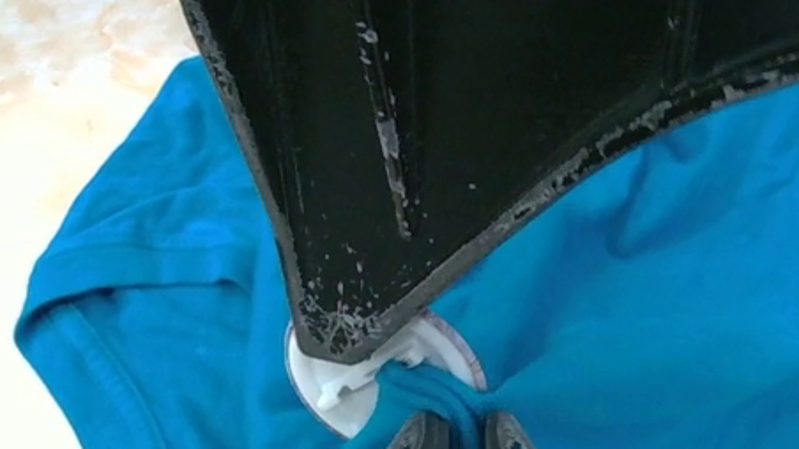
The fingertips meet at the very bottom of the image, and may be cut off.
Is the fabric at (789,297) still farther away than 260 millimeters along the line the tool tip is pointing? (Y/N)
N
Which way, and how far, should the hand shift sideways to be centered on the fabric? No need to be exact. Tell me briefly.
About 125 millimeters to the right, I think.
